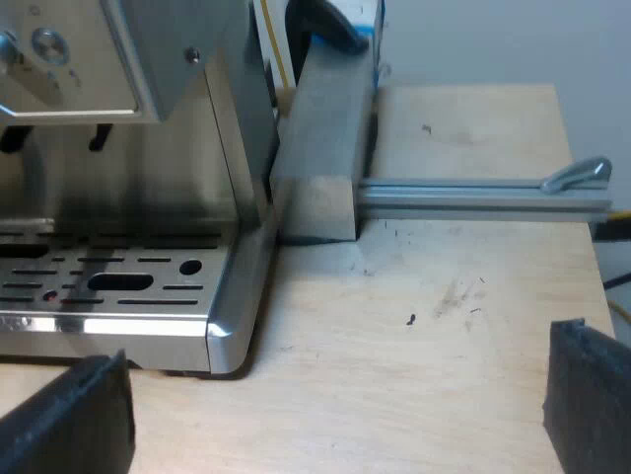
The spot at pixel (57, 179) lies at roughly 54.4 centimeters from the camera.
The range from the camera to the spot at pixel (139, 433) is 45.8 centimeters.
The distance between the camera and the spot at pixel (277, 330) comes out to 51.9 centimeters.
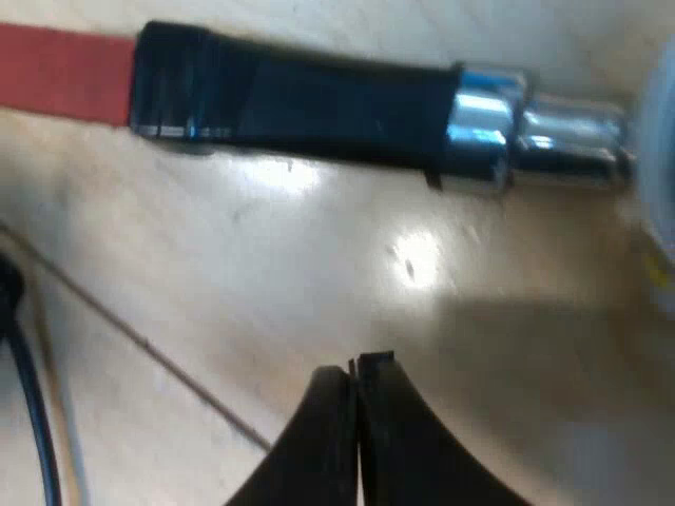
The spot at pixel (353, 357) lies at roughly 15.6 centimeters from the camera.
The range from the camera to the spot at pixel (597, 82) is 12.4 centimeters.
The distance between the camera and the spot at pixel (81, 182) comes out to 18.0 centimeters.
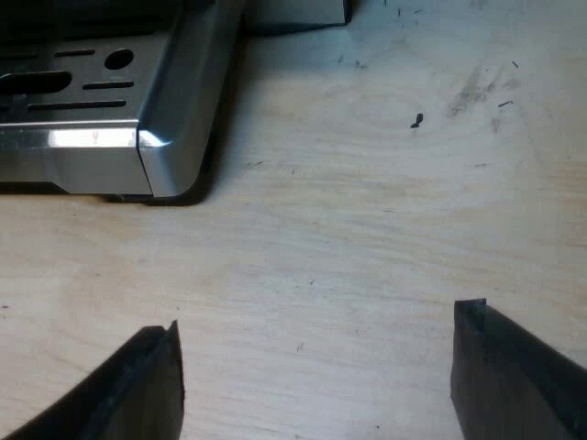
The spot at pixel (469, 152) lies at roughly 34.0 centimeters from the camera.
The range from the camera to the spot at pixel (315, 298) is 30.3 centimeters.
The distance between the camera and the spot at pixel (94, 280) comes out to 33.4 centimeters.
